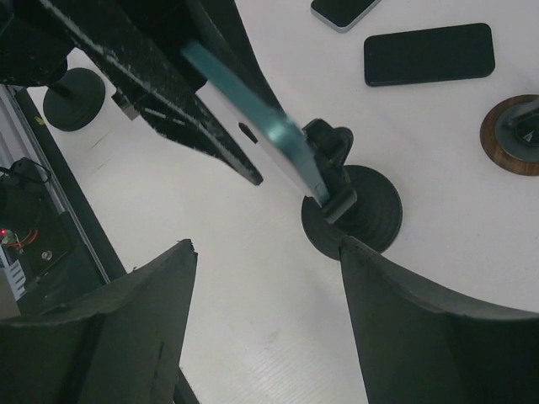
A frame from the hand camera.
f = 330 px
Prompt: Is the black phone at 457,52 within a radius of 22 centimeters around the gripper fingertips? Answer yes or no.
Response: no

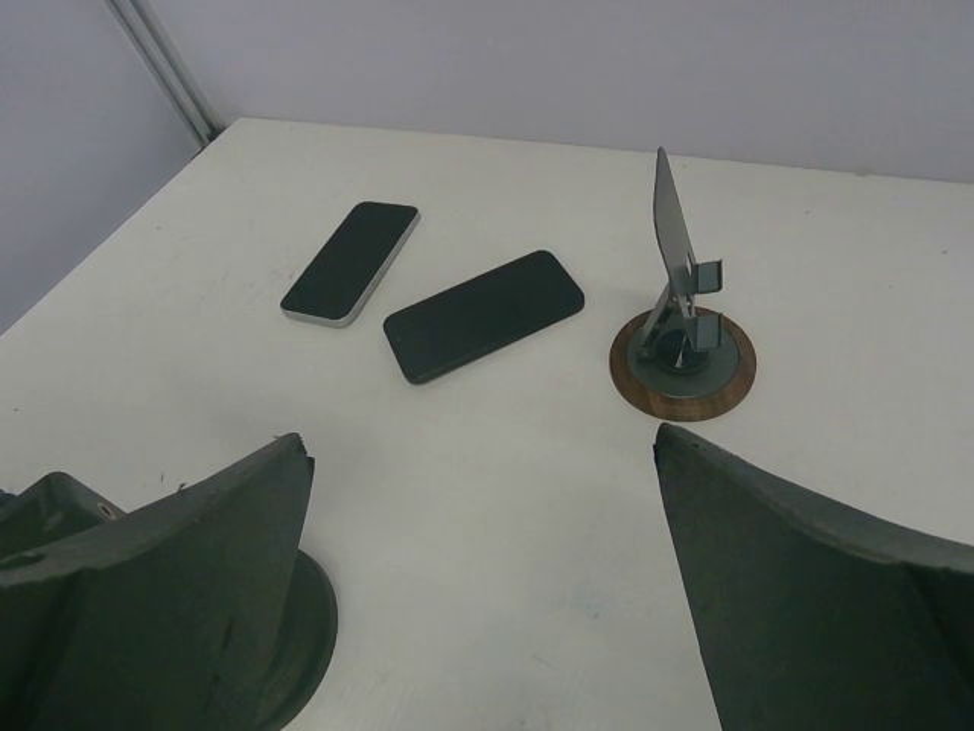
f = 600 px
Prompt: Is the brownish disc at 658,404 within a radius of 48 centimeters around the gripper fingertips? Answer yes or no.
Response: yes

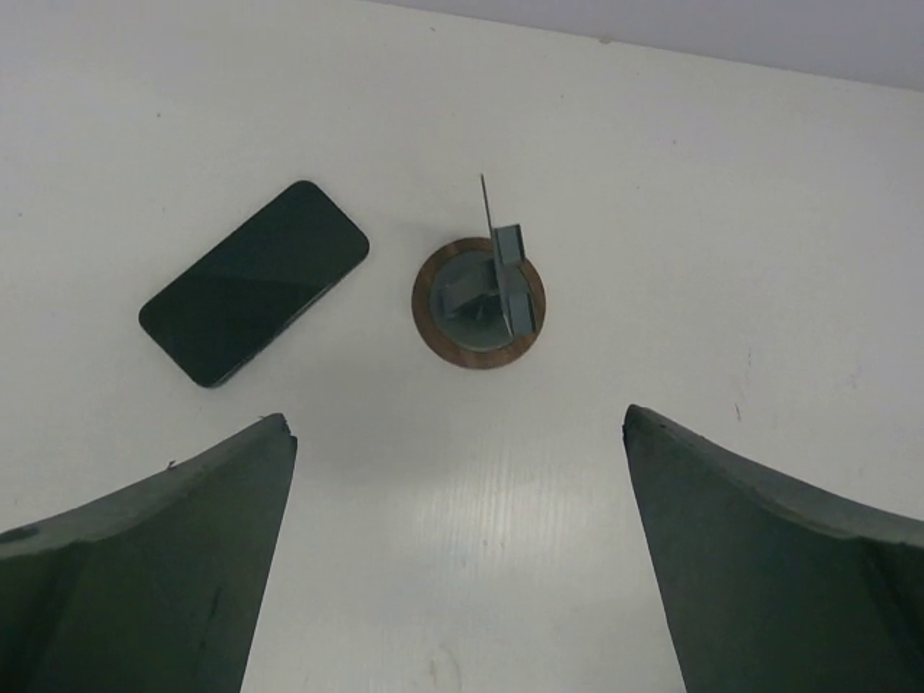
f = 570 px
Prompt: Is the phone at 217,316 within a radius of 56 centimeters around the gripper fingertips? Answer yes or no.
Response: yes

